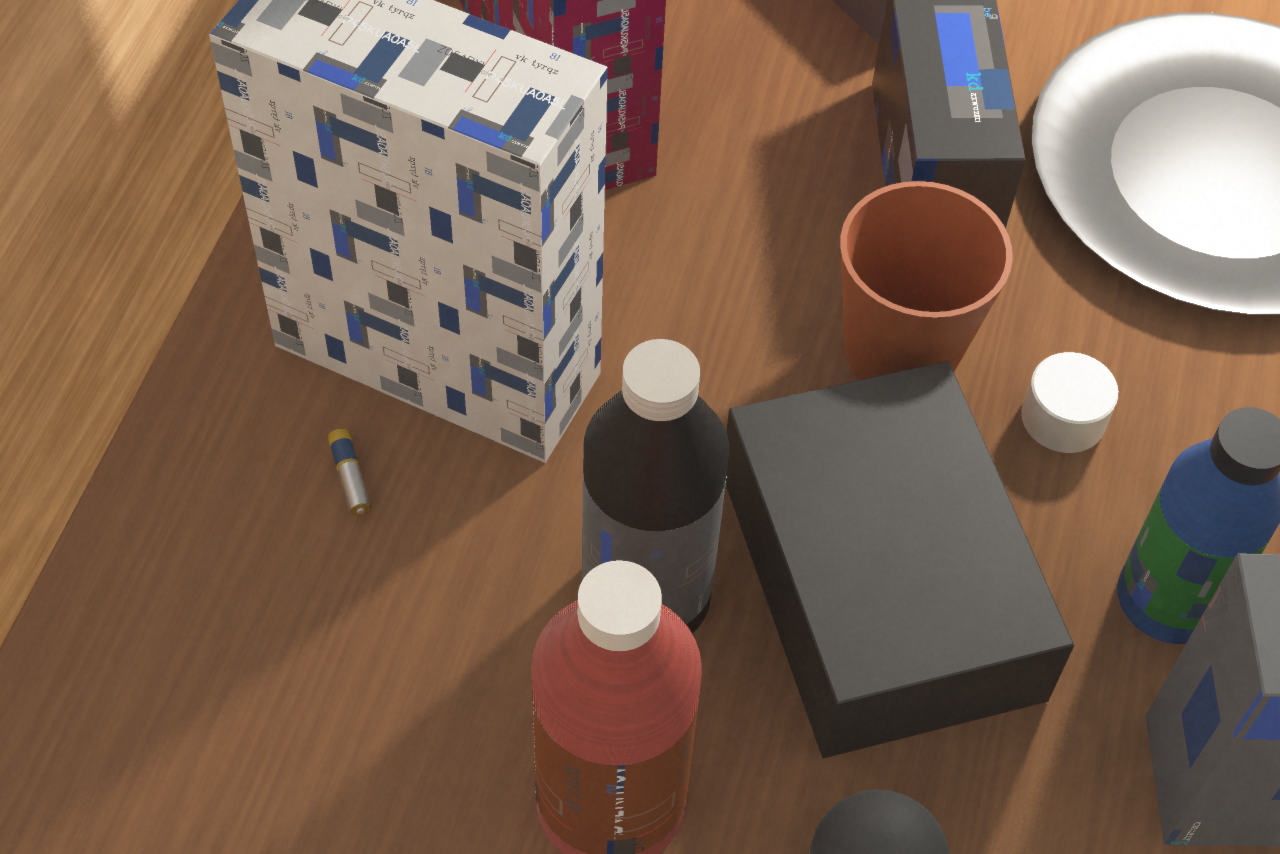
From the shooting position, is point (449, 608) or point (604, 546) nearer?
point (604, 546)

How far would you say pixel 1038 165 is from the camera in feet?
3.456

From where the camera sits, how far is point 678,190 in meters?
1.058

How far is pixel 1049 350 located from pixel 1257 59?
235mm

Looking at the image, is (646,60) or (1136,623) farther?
(646,60)

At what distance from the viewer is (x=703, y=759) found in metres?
0.881

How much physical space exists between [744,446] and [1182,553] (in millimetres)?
196

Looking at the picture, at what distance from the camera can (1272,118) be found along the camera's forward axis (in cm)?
109.3

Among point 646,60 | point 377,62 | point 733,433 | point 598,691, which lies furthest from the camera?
point 646,60

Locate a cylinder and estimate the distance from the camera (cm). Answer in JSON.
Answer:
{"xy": [1069, 402], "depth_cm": 95.7}

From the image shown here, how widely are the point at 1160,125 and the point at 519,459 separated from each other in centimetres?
40.5

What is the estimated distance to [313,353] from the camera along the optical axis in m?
0.982

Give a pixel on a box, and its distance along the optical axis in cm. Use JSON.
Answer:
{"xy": [424, 204], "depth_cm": 83.6}

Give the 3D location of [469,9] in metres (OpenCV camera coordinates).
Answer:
(-0.095, -0.231, 1.108)

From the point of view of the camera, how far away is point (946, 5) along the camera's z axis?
3.380 ft

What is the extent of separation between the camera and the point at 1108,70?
1.098 meters

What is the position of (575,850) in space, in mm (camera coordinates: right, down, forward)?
(-27, 178, 842)

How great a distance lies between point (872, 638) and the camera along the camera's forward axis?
0.851m

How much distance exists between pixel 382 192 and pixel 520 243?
2.60 inches
